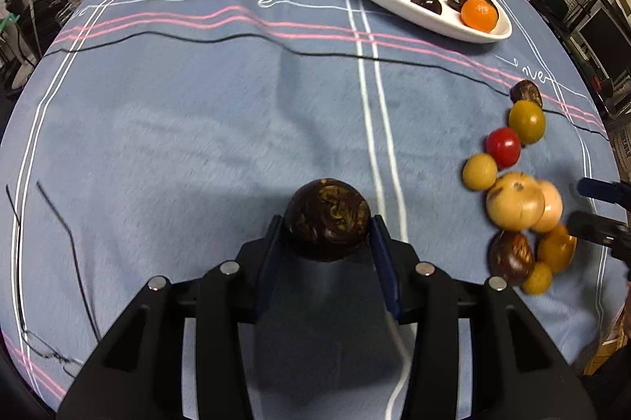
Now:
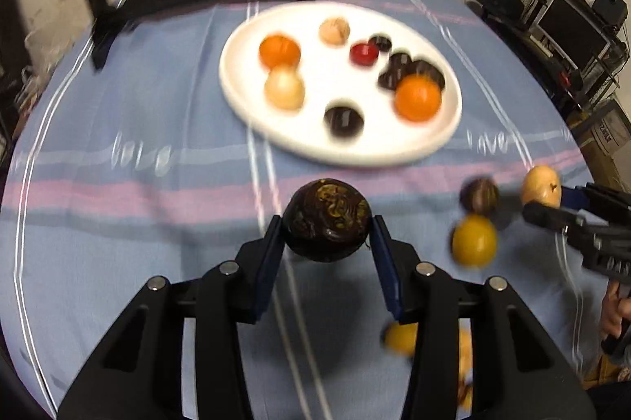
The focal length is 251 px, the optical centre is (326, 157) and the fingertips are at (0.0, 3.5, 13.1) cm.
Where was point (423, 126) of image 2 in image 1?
[481, 32]
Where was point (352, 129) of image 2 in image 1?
[434, 8]
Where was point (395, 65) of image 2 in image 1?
out of view
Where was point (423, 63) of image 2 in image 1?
out of view
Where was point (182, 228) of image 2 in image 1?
[283, 41]
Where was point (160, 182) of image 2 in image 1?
[263, 13]
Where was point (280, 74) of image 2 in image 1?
out of view
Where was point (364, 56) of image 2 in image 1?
out of view
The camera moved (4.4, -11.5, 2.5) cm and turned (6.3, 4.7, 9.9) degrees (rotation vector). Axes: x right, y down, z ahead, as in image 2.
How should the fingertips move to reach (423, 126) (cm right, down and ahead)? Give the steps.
Same point in image 1: (481, 32)
Lens distortion: too large to triangulate
Depth ≈ 23.1 cm
Right of the camera ≈ 9.5 cm
Down from the camera ≈ -3.0 cm
Offset = (right, down, depth) − fingertips = (9.5, -3.0, 23.1) − (0.0, 3.5, 13.1) = (9.5, -6.5, 10.0) cm
Between the fingers? no
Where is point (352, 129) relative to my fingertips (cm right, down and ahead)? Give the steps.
Same point in image 1: (434, 8)
Lens distortion: too large to triangulate
Depth ≈ 19.8 cm
Right of the camera = (x − centre x) × depth ÷ focal length = (352 − 326) × 19.8 ÷ 251 = 2.1 cm
Down from the camera = (y − centre y) × depth ÷ focal length = (129 − 157) × 19.8 ÷ 251 = -2.2 cm
Offset = (right, down, depth) − fingertips = (2.1, -2.2, 19.8) − (0.0, 3.5, 13.1) = (2.1, -5.7, 6.7) cm
Between the fingers? no
